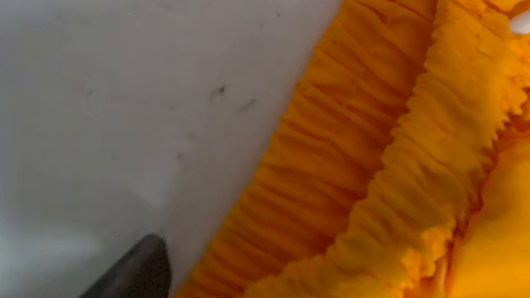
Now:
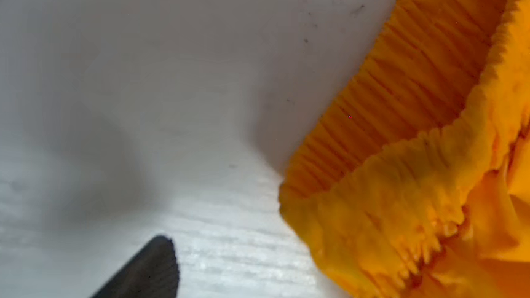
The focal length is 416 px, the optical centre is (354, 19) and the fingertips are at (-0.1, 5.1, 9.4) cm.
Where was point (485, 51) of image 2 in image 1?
[408, 139]
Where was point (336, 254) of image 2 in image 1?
out of view
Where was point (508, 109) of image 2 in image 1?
[441, 204]
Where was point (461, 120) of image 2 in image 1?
[382, 225]
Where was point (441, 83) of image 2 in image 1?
[360, 175]
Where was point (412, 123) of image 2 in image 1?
[325, 231]
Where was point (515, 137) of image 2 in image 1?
[451, 235]
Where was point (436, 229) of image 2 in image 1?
out of view
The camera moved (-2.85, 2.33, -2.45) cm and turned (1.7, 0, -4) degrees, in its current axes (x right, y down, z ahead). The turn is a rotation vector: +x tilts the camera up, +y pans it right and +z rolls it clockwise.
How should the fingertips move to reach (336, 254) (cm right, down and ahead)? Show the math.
In image 1: out of view, so can't triangulate
Depth by eye ≈ 11.1 cm
Right of the camera ≈ -0.5 cm
Down from the camera ≈ 5.9 cm
From the fingertips = (right, down, depth) - fingertips = (-0.5, 5.9, 11.1) - (-0.1, 5.1, 9.4) = (-0.4, 0.8, 1.7) cm
Between the fingers? maybe
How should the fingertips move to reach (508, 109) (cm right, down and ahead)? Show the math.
In image 1: (441, 204)
Lens distortion: small
Without the rotation = (441, 204) rotated by (-1.7, 0, 4) degrees = (428, 225)
Shift in y = 225 - 109 = 116 px
Pixels from centre = 225 - 19 = 206 px
Depth = (focal length · move down - pixels from centre · move ahead) / shift = (416 · 2.33 - 206 · (-2.45)) / 116 = (969.28 - (-504.7)) / 116 = 1473.98 / 116 = 12.7 cm
Right of the camera = (x - centre x) · depth / focal length = (508 - 354) · 12.7 / 416 = 4.7 cm
Down from the camera = (y - centre y) · depth / focal length = (109 - 19) · 12.7 / 416 = 2.7 cm
From the fingertips = (right, down, depth) - fingertips = (4.7, 2.7, 12.7) - (-0.1, 5.1, 9.4) = (4.8, -2.4, 3.3) cm
Between the fingers? no
